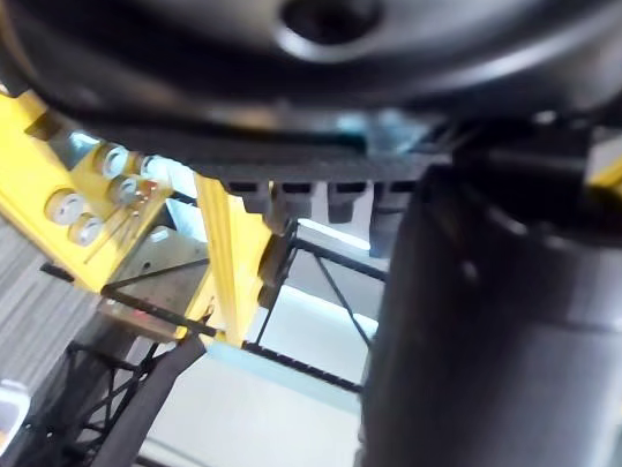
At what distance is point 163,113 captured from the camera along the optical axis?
0.179 ft

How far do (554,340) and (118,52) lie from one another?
6.9 centimetres

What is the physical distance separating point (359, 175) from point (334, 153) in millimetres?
11

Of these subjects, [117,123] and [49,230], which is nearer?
[117,123]

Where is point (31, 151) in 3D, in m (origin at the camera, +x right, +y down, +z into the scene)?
(-0.637, -0.186, 0.809)

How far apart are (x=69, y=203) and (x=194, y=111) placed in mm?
1104

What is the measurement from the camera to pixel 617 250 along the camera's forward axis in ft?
0.134

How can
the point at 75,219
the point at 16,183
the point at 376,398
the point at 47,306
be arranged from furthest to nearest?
the point at 47,306
the point at 75,219
the point at 16,183
the point at 376,398

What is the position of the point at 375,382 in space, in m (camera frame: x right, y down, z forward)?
(0.012, 0.028, 0.065)

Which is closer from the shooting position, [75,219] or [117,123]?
[117,123]

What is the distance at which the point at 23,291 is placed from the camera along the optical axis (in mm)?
1210

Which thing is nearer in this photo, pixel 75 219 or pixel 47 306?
pixel 75 219

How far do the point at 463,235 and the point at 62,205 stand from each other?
112.0cm

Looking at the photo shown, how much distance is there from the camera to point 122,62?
0.160 ft

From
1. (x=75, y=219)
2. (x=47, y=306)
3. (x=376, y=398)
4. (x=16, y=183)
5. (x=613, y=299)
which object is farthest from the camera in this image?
(x=47, y=306)

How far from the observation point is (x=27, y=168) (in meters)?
0.815

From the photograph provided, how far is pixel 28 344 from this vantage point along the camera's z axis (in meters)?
1.307

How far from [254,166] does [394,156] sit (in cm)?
2.7

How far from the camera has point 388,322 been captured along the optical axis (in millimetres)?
62

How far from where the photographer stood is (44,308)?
52.59 inches

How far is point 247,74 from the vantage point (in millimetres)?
50

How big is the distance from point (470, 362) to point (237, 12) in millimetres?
57

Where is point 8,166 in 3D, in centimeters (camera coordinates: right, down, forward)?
(-65.4, -14.4, 76.6)
